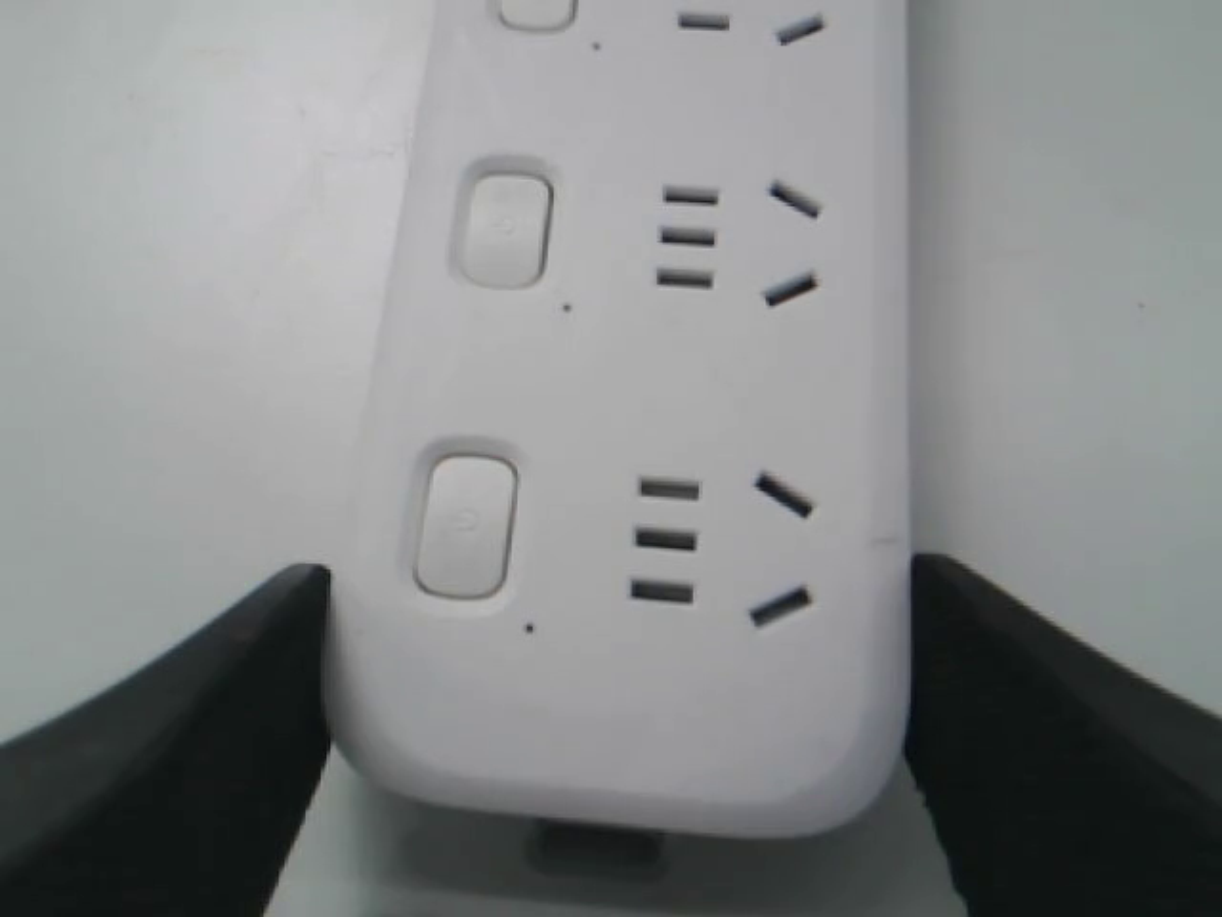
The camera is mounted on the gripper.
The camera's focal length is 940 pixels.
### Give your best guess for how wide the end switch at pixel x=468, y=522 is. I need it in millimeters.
Approximately 10 millimeters.

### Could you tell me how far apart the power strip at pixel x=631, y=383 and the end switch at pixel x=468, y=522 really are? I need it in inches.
Approximately 1.0 inches.

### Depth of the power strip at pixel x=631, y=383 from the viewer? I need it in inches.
Approximately 4.4 inches.

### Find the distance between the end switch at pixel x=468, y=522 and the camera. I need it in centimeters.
Approximately 10.8 centimeters.

